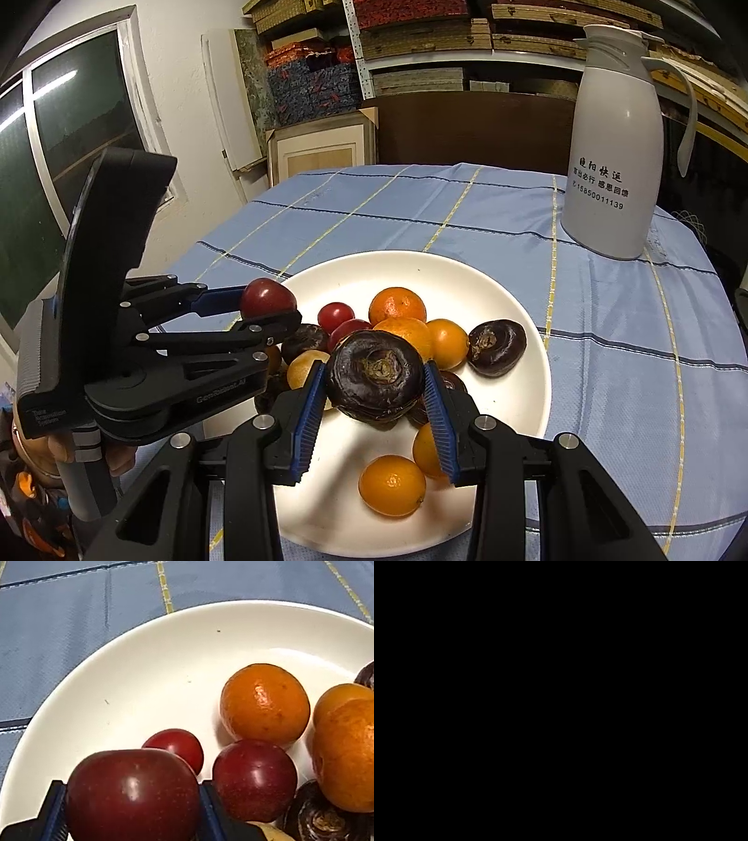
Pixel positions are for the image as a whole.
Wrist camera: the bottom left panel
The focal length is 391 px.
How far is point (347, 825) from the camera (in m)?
0.141
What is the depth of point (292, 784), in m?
0.152
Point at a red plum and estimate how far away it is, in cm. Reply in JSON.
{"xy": [133, 815], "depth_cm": 9.7}
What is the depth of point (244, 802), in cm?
14.9
